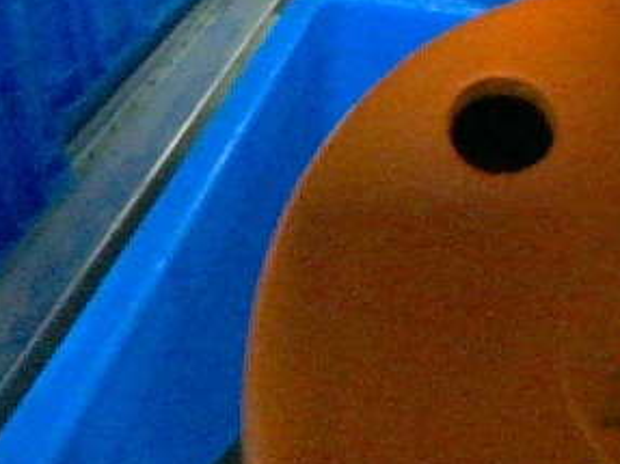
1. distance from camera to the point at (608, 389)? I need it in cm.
6.6 cm
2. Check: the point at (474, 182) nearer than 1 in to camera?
Nope
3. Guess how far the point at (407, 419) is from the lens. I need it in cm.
6.6 cm
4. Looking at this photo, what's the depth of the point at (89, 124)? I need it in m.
0.620 m
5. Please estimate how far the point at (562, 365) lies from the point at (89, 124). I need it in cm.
58.5 cm
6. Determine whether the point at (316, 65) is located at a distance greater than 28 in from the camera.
Nope
